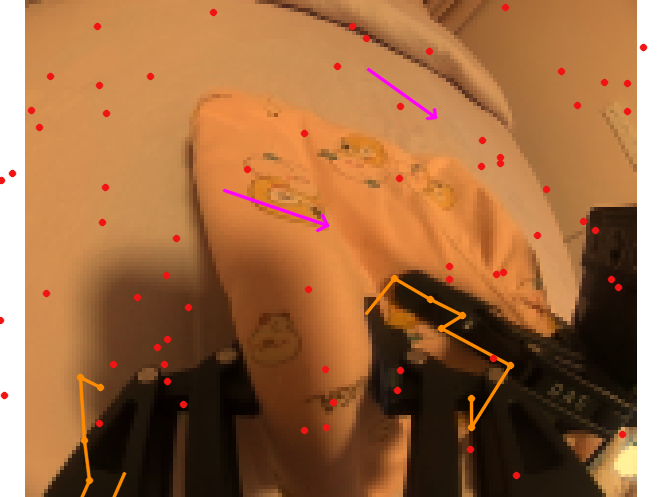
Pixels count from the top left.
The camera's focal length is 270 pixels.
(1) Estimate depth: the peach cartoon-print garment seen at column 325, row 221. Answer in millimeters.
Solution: 103
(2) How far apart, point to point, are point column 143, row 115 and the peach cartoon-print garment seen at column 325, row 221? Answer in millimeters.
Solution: 149
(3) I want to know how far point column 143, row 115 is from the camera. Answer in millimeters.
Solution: 135
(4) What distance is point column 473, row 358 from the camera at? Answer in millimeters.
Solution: 108
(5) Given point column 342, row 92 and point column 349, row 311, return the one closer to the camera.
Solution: point column 349, row 311
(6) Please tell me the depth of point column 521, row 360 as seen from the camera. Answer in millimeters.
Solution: 80
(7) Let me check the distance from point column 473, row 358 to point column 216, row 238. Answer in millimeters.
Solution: 122
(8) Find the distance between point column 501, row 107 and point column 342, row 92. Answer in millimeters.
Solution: 618
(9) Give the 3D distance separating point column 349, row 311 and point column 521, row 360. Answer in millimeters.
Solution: 72
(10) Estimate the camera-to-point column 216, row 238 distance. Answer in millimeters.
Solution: 90
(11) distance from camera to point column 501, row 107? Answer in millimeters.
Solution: 580
